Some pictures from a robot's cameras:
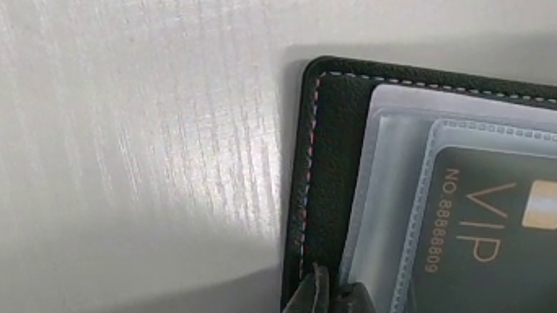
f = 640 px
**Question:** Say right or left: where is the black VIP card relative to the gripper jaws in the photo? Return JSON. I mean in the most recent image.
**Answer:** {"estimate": "right"}

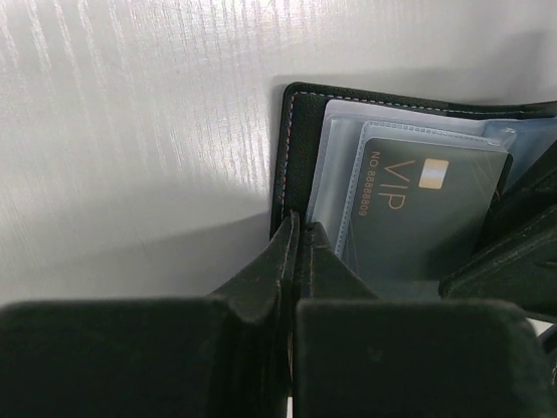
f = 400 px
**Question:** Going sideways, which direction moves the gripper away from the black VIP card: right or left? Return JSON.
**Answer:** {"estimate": "left"}

